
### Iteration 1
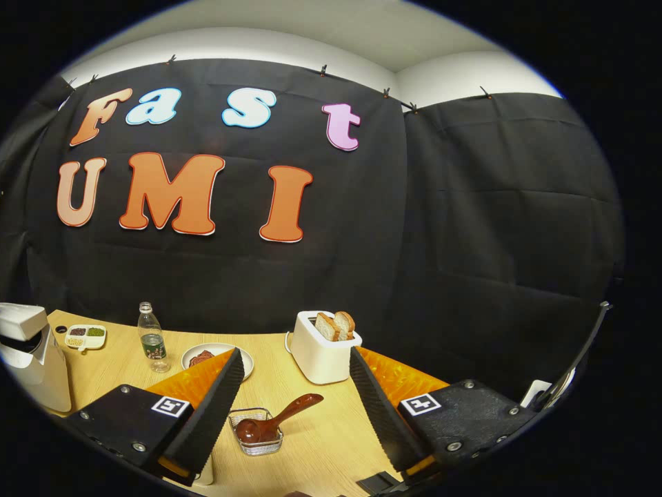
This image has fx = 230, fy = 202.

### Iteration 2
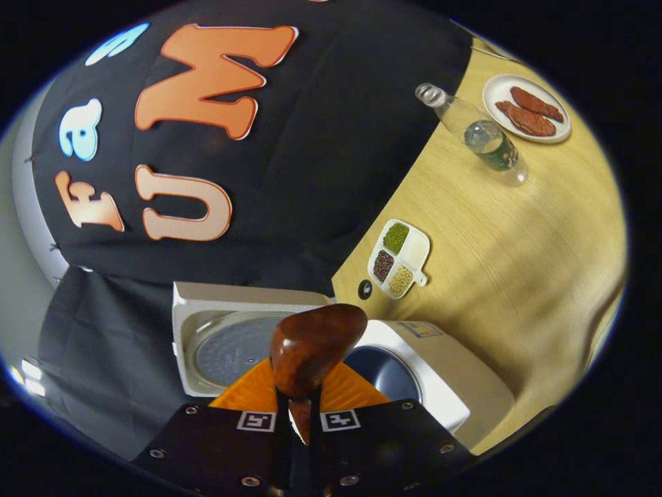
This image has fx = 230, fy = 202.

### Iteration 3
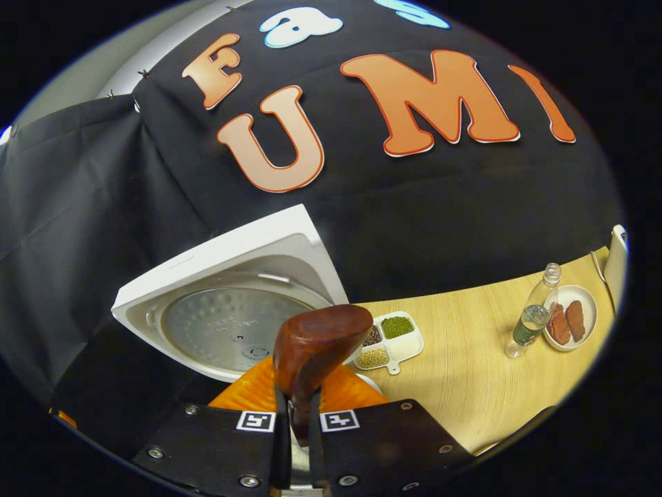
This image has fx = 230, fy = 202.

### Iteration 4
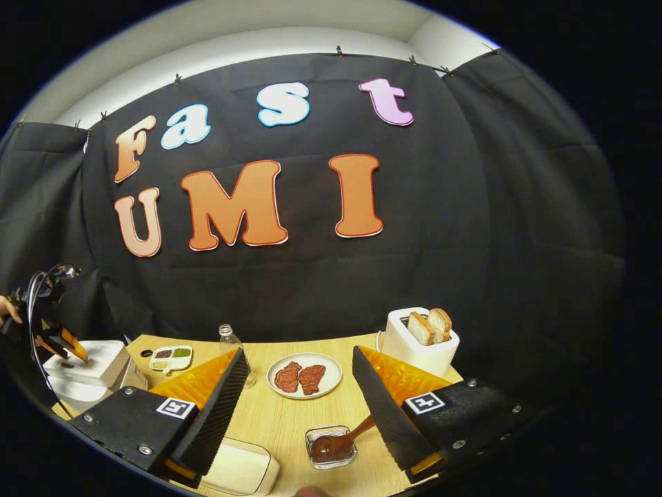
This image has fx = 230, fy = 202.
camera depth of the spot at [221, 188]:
65.7 cm.
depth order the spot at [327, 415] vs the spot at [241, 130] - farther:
The spot at [241, 130].
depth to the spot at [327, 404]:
40.0 cm.
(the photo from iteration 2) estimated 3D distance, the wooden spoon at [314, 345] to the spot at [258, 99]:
50.2 cm.
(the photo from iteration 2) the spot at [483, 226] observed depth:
31.1 cm.
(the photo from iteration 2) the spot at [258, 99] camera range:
34.8 cm.
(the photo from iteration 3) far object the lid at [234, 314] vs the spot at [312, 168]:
The spot at [312, 168].
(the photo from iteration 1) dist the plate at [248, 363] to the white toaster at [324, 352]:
23.0 cm.
